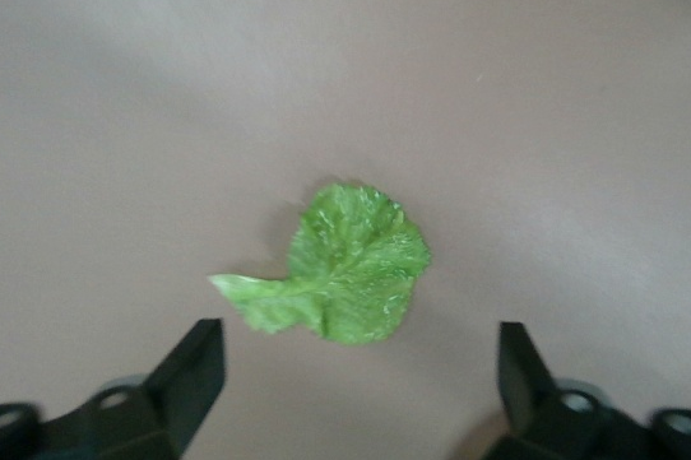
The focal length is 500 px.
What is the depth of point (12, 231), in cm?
37.1
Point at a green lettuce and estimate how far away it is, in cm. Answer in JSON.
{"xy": [357, 254], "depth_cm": 39.2}
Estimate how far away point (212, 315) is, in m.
0.39
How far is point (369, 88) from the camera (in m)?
0.39
